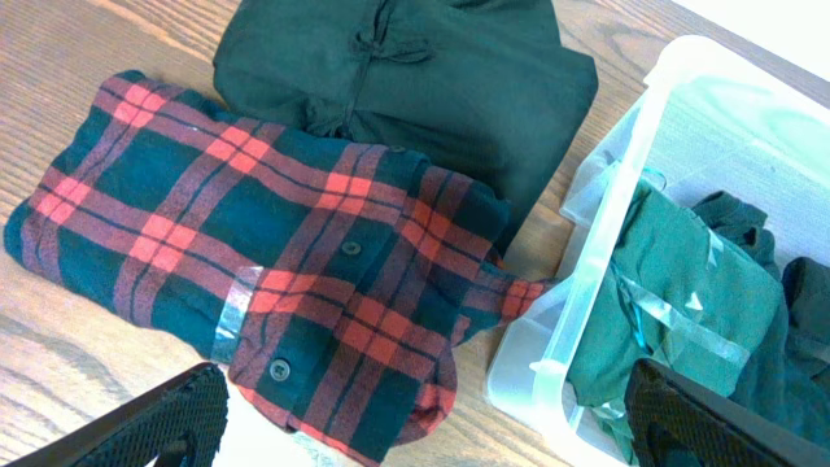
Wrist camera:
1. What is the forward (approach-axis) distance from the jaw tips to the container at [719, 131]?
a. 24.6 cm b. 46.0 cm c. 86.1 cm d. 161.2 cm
a. 24.6 cm
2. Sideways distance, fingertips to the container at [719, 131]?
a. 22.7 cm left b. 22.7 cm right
b. 22.7 cm right
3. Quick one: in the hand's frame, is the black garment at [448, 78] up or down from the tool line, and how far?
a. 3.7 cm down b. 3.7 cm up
b. 3.7 cm up
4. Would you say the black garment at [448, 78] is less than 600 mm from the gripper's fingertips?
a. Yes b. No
a. Yes
